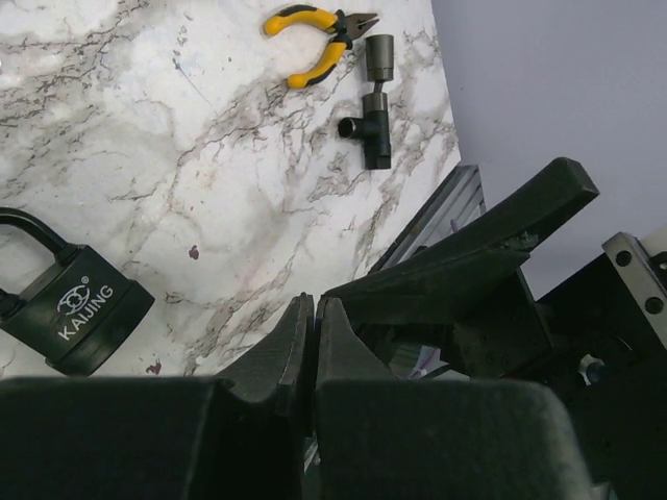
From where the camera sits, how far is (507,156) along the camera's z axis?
615 mm

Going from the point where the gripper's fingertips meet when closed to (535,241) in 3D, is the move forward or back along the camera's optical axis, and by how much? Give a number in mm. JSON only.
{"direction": "forward", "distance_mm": 18}

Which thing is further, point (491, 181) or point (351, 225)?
point (491, 181)

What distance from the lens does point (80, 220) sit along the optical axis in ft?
0.730

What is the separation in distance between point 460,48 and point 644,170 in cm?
29.2

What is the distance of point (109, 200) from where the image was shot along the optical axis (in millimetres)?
233

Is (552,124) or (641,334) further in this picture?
(552,124)

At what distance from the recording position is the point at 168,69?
0.839 feet

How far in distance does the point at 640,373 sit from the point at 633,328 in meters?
0.024

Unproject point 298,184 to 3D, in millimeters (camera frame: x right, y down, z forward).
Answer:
(-33, -61, 354)

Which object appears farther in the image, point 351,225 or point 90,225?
point 351,225

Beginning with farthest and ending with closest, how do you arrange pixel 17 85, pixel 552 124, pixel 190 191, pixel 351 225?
pixel 552 124, pixel 351 225, pixel 190 191, pixel 17 85

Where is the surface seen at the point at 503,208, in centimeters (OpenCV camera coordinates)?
(7.1, -2.0, 17.2)

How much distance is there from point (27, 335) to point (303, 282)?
213 mm

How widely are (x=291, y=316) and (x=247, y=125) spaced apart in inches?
8.94

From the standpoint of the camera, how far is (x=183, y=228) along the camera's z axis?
0.271 meters

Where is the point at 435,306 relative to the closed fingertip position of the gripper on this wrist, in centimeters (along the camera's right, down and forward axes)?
(5.5, 0.7, 5.1)

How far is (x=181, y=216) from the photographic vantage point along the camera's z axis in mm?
270

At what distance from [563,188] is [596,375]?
0.243ft

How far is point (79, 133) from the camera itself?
21.9cm

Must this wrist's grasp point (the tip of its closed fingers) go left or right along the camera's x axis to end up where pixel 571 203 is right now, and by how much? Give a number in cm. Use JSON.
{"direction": "right", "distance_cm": 9.6}

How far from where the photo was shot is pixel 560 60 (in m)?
0.506

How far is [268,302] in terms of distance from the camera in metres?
0.336

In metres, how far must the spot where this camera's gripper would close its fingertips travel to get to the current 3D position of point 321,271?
0.238

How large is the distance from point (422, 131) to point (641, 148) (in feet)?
0.920

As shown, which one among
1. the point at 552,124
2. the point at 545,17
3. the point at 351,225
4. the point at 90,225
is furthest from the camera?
the point at 552,124

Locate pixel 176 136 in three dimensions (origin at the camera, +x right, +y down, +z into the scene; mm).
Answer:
(-104, -76, 263)
